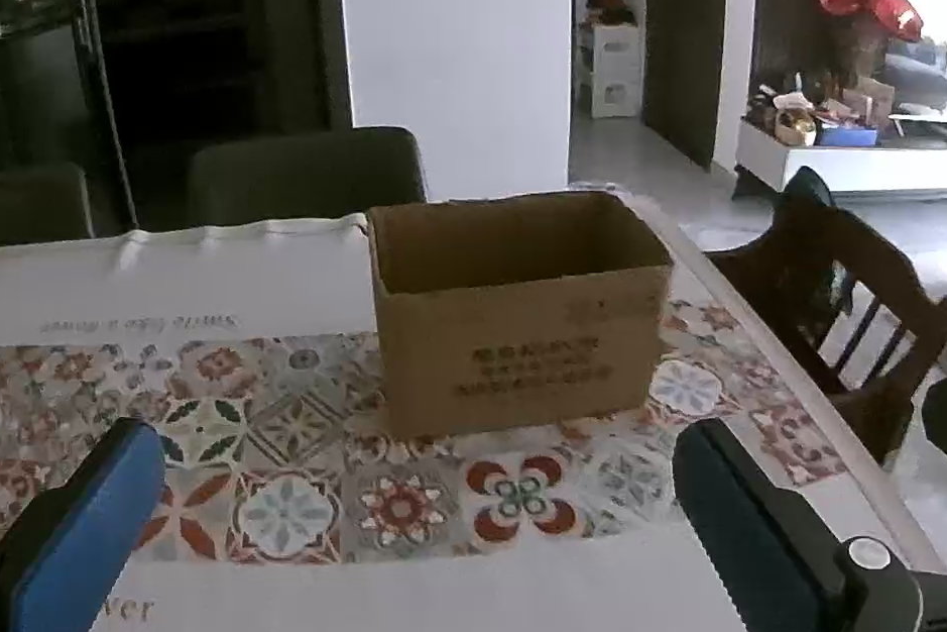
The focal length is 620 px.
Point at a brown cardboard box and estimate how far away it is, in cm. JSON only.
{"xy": [512, 310], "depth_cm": 44.4}
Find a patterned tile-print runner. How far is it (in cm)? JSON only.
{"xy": [287, 465], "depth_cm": 48.3}
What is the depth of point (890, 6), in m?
1.889
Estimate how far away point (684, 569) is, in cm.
36.4
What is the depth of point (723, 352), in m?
0.574
